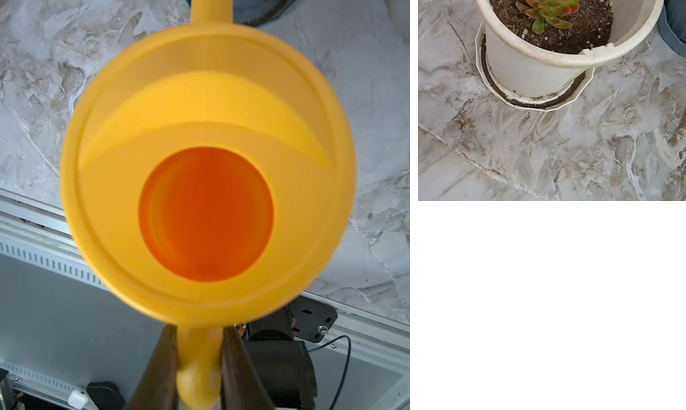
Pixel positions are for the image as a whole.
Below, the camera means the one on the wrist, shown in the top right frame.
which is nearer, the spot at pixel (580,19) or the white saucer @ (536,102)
the spot at pixel (580,19)
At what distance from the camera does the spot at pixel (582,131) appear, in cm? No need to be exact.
34 cm
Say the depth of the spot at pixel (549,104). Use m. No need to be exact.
0.33 m
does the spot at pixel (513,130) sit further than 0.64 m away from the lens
no
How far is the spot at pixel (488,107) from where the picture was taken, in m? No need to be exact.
0.31 m
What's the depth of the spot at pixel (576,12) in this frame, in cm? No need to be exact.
28 cm
